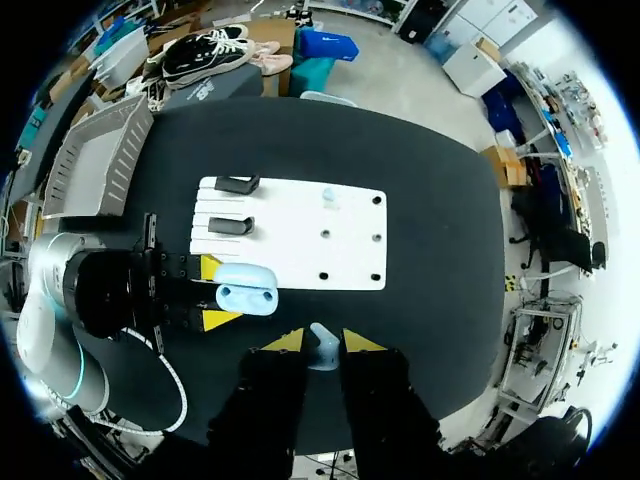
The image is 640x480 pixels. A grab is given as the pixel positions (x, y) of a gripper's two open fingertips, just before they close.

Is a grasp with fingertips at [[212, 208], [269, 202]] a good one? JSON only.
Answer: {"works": false, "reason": "misses"}

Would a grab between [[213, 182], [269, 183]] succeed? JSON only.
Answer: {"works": true}

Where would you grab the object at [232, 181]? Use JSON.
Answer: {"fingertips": [[237, 202], [241, 175]]}

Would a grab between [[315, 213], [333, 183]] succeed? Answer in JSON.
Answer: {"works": true}

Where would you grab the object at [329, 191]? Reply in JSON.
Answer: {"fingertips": [[313, 198], [336, 198]]}

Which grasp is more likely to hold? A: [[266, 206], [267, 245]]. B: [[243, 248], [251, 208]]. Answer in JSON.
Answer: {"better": "B", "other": "slips"}

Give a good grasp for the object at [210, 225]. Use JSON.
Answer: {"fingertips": [[233, 242], [235, 213]]}

